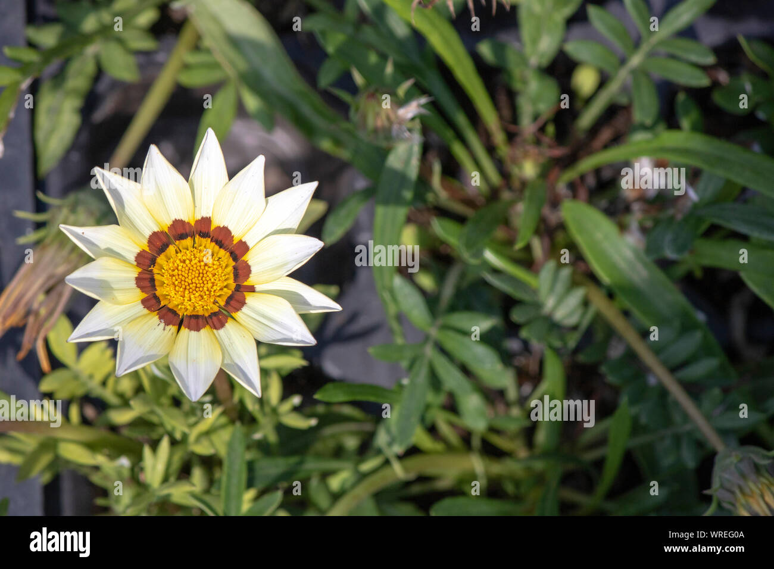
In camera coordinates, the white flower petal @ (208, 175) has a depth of 23.5 cm.
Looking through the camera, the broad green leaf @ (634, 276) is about 32.5 cm away.
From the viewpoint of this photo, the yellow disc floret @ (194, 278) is 24.4 cm away.
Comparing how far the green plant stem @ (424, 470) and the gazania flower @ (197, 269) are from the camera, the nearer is the gazania flower.
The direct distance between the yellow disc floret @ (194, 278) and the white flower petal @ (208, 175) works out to 2.9 cm.
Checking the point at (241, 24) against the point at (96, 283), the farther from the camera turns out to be the point at (241, 24).
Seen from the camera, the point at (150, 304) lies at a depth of 24.1 cm.
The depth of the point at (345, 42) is 32.3 cm.
